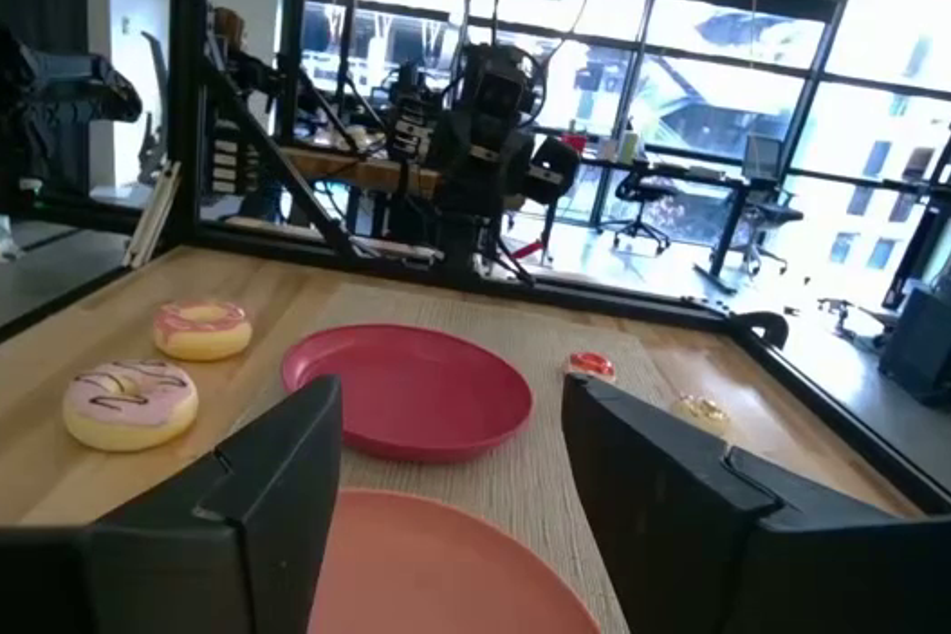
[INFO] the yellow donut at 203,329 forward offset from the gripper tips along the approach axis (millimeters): 351
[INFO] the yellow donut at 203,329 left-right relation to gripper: left
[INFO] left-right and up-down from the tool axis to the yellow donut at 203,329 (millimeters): 183 left; 130 down
